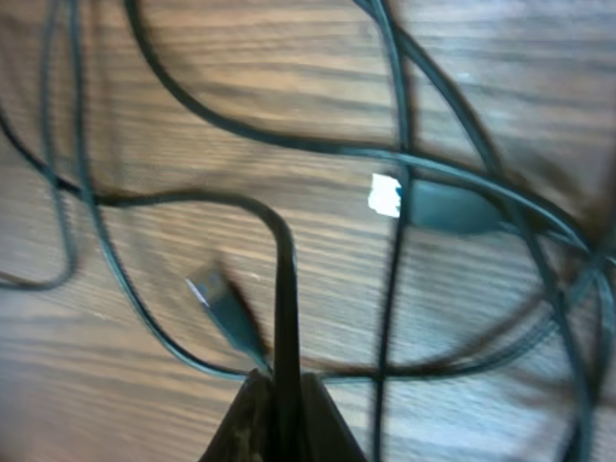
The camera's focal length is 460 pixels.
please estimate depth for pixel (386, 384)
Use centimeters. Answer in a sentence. Seen from the camera, pixel (386, 384) lies at a depth of 18.6 cm.
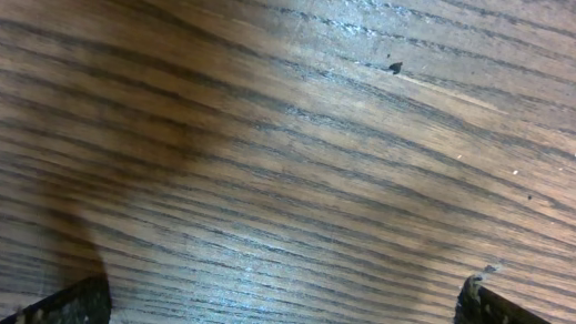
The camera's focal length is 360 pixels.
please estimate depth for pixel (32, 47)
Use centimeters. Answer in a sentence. Seen from the camera, pixel (32, 47) lies at a depth of 7.7 cm.
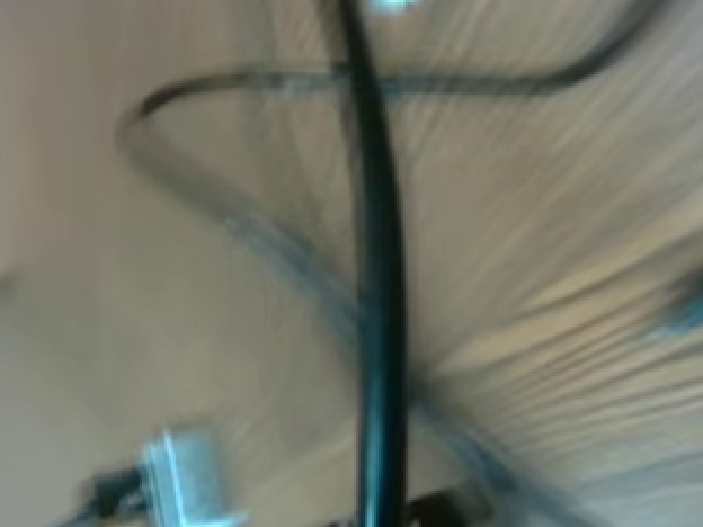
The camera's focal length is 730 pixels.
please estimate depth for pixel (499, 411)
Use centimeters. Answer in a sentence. Seen from the camera, pixel (499, 411) lies at a depth of 30.5 cm.
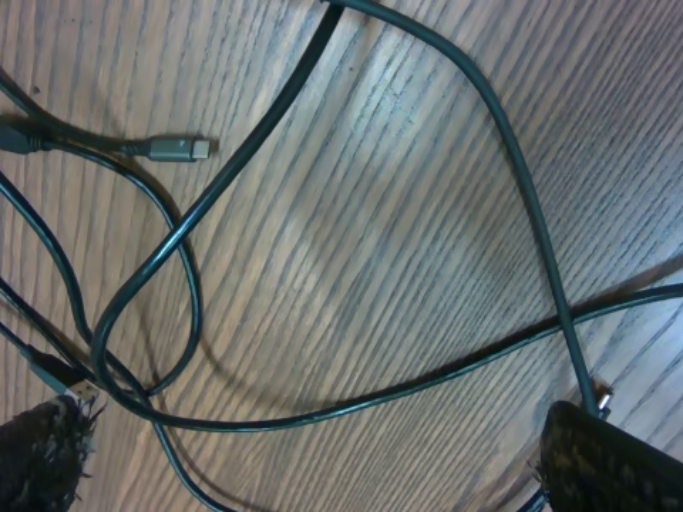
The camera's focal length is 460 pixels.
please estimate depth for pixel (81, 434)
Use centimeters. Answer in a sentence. Seen from the camera, pixel (81, 434) lies at a depth of 9.1 cm.
